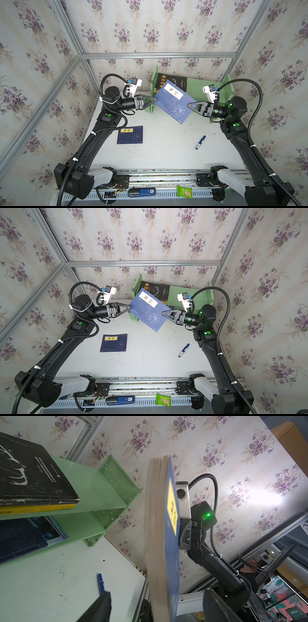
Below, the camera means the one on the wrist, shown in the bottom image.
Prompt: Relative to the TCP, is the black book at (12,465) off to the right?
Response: no

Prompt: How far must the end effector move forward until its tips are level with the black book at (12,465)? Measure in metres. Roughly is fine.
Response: Looks like 0.18 metres.

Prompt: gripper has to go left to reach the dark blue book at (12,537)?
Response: yes

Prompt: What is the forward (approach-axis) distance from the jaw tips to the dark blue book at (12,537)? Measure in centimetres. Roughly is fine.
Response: Approximately 20 centimetres.

